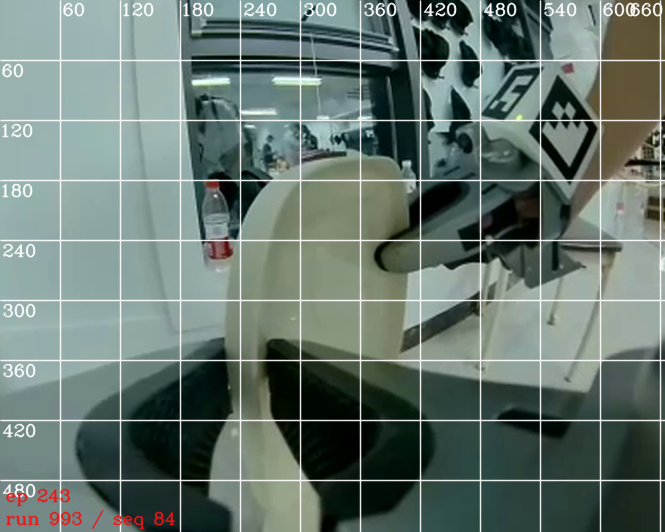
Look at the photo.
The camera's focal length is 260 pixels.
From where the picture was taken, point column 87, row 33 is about 219 mm away.
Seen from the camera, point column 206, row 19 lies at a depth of 516 mm.
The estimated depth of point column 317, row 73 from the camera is 887 mm.
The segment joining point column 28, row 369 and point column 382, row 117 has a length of 1533 mm.
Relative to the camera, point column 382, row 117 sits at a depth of 1107 mm.
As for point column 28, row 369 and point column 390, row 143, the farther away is point column 390, row 143.
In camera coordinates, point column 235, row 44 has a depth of 603 mm.
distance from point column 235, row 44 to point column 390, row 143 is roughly 790 mm
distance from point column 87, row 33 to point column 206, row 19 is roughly 451 mm
